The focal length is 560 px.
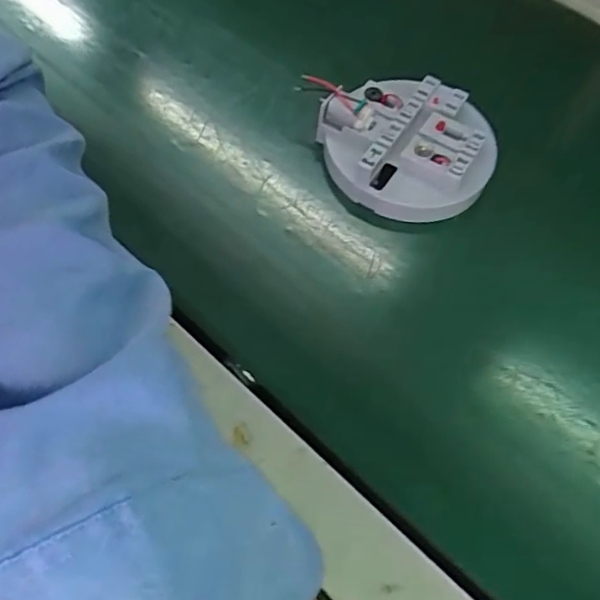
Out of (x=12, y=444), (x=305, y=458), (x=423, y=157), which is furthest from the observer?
(x=423, y=157)

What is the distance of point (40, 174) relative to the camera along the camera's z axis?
233 mm

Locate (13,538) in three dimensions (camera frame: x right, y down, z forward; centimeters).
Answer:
(-8.7, 7.3, 17.2)

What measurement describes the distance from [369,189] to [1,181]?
0.618ft

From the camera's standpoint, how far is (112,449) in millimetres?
190

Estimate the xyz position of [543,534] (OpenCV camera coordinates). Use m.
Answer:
(0.361, 0.347, 0.837)

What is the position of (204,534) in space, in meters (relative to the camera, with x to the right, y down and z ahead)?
(-0.032, 0.078, 0.188)

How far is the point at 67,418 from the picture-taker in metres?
0.190

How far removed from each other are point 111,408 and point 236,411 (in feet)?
0.251

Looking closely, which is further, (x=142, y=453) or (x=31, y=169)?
(x=31, y=169)

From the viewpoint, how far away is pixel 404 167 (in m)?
0.330

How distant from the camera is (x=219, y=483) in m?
0.207

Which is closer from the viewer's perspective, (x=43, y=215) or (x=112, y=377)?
(x=112, y=377)

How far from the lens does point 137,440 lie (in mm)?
194

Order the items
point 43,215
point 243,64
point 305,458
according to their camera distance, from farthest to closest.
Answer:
1. point 243,64
2. point 305,458
3. point 43,215

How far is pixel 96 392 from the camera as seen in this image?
19.5 centimetres

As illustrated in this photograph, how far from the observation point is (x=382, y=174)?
13.31 inches

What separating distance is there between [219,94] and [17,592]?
0.838 m

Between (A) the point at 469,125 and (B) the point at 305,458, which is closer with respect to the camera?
(B) the point at 305,458

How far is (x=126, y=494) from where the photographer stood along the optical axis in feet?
0.596

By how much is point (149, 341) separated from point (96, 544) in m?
0.075

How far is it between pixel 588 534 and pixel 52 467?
0.845m

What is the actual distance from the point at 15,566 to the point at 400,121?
0.295 m
